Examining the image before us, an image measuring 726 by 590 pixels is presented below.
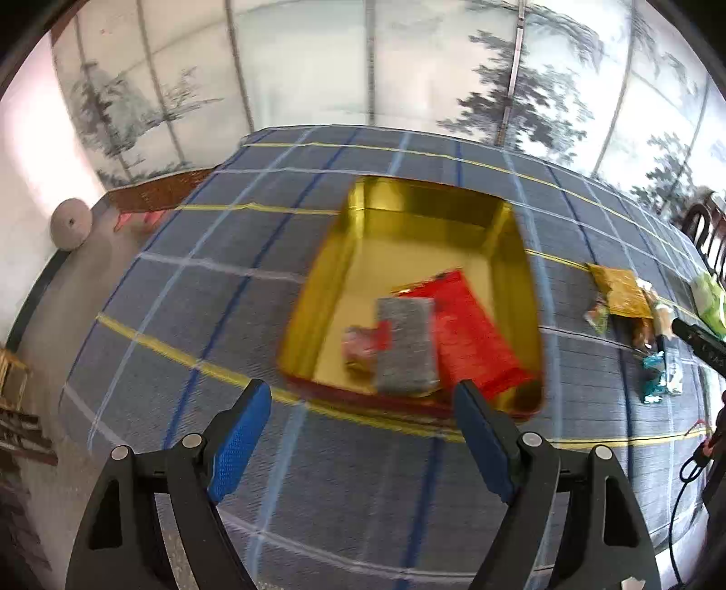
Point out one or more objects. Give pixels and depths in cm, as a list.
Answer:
- grey packet [406,350]: 15.8 cm
- tin [318,272]: 21.5 cm
- red packet [477,336]: 18.6 cm

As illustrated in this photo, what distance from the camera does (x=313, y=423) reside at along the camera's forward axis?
188 mm

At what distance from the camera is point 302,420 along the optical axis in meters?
0.189

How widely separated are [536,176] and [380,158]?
29.2 cm

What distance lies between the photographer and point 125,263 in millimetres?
1247

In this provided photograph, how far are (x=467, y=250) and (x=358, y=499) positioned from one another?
0.258 metres

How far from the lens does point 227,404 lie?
0.194m

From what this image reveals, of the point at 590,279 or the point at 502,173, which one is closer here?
the point at 590,279

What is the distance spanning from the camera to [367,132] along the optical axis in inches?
19.13

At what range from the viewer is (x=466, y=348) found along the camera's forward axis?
0.181 m

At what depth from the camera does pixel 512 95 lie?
63.4cm

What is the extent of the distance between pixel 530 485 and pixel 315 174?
0.430 metres

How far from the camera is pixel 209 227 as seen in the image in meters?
0.323

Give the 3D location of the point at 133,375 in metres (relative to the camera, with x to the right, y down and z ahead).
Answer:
(-0.227, 0.067, 0.204)

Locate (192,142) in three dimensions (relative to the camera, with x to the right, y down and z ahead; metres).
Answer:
(-0.817, -0.801, 0.986)

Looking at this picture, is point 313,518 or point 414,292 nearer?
point 313,518

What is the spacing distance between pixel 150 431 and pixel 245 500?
0.108 m

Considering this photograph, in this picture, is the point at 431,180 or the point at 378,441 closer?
the point at 378,441
